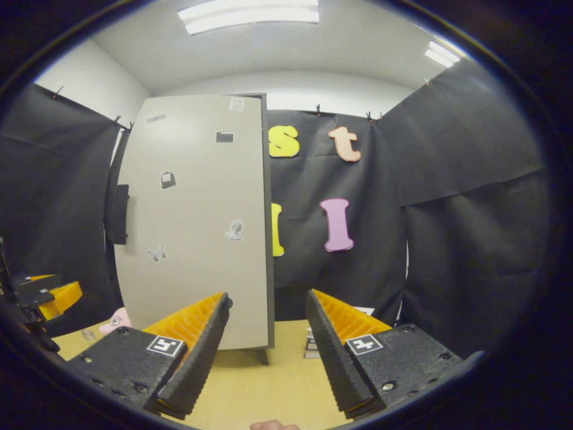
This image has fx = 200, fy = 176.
in the picture how much farther away pixel x=311, y=174 is than pixel x=242, y=361 Answer: 0.531 meters
How far would I have to move to get from pixel x=285, y=135 to pixel x=303, y=188 in a straight line? Answer: 0.348 meters
How far does pixel x=301, y=222 sit from pixel x=271, y=136? Answer: 0.535 meters
What distance is pixel x=301, y=222 from the camera at? Answer: 0.871 meters
What depth would a depth sensor at the camera report for pixel x=387, y=261? Answer: 0.842 meters
How far apart, point to point, are pixel x=242, y=361 and pixel x=311, y=174? Answer: 0.920 meters
